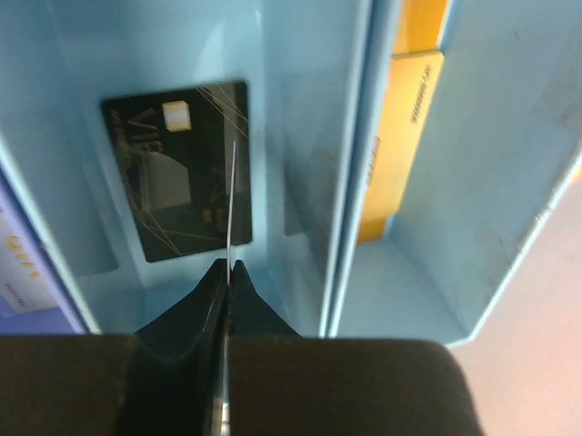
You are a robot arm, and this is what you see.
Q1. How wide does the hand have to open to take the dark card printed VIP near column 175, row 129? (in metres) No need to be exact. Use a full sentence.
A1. The physical width of the dark card printed VIP near column 175, row 129 comes out to 0.05 metres.

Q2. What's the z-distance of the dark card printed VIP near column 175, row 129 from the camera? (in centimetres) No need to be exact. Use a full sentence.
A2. From the viewpoint of this photo, the dark card printed VIP near column 175, row 129 is 16 centimetres away.

